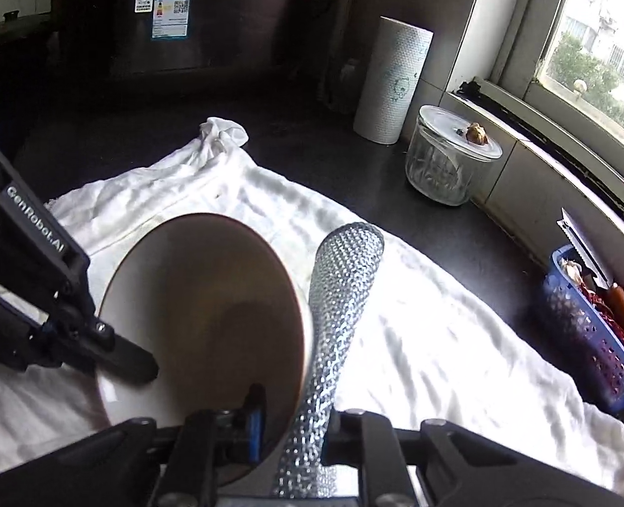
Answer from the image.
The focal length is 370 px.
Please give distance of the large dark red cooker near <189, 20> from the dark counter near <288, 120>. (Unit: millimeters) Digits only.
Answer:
193
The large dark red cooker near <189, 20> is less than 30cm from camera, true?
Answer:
No.
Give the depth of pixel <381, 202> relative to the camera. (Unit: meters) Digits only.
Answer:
0.370
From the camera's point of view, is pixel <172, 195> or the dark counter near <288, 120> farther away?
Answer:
dark counter near <288, 120>
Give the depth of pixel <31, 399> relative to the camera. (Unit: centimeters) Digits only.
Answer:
14.9
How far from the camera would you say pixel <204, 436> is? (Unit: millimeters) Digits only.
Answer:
72
